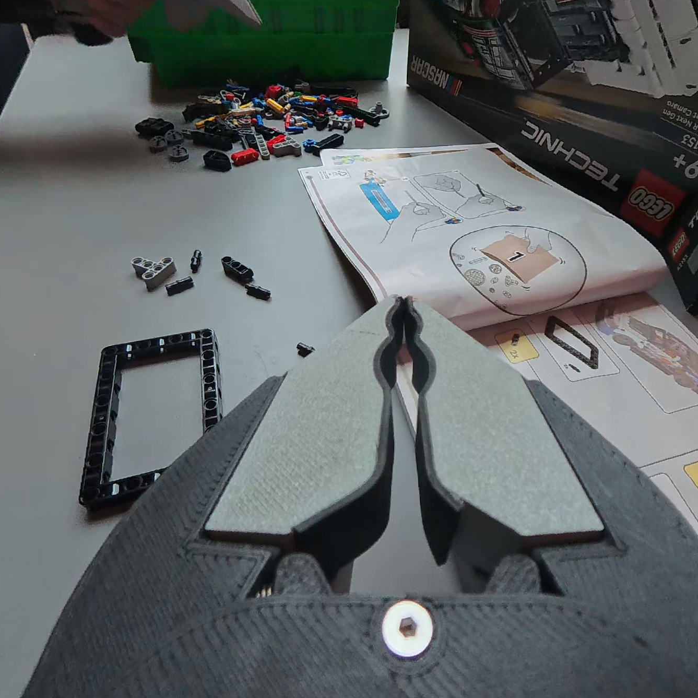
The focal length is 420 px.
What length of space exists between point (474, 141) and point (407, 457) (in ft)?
1.196

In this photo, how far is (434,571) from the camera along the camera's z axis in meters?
0.170

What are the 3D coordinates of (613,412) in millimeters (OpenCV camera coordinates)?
(141, 34, 207)

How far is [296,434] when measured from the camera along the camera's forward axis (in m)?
0.084

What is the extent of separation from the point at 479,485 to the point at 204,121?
0.463m

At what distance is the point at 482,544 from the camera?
6.7 cm

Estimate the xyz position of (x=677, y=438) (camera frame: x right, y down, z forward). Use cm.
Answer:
(16.8, 4.6, 19.5)

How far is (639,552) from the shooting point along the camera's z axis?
57 millimetres

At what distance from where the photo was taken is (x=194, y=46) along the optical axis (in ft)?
1.556

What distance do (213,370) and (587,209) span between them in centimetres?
27.5

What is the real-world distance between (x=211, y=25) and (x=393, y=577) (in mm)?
544

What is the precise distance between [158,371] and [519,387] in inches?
8.12

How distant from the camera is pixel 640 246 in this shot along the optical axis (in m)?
0.254

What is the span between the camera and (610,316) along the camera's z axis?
251mm

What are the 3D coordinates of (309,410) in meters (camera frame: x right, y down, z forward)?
(-0.008, 0.013, 0.089)

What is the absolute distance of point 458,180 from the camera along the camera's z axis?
0.363m

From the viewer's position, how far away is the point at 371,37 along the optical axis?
49.1 centimetres

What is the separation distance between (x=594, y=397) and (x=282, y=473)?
0.654 ft
